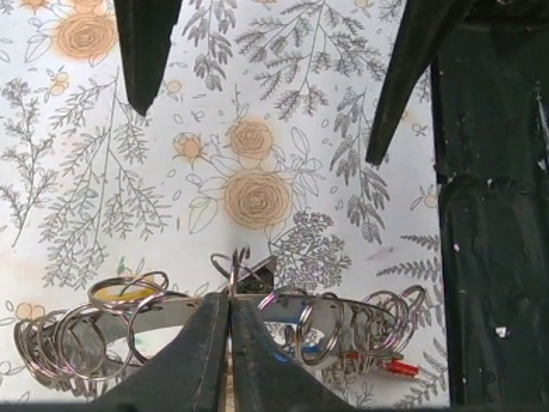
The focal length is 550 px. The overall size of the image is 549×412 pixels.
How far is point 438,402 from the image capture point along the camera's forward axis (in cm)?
28.2

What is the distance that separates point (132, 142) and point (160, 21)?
18.0cm

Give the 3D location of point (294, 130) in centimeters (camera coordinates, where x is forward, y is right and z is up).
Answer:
(35.3, 1.2, 4.7)

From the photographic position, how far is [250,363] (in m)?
0.094

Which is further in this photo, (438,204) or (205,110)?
(205,110)

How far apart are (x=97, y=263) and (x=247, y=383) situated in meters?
0.240

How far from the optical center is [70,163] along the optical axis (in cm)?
33.4

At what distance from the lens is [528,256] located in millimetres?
324

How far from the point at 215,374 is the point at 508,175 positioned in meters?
0.302

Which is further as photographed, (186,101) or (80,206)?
(186,101)

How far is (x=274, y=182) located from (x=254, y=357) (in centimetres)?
24.2

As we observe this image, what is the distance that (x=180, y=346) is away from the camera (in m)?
0.102

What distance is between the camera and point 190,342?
0.344ft

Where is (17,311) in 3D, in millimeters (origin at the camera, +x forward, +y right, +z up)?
(290, -142, -58)

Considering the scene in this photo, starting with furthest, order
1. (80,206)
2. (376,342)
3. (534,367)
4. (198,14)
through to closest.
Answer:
(198,14) > (80,206) > (534,367) > (376,342)

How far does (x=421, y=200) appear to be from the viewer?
0.334 m

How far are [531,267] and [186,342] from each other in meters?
0.270

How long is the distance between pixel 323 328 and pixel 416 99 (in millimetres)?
241

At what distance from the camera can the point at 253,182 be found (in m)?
0.335

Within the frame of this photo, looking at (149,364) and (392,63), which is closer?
(149,364)

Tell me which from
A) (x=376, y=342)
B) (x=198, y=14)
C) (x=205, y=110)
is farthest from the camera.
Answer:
(x=198, y=14)

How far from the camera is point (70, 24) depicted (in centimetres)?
38.3

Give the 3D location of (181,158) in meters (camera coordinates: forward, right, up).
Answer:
(0.339, -0.057, 0.029)
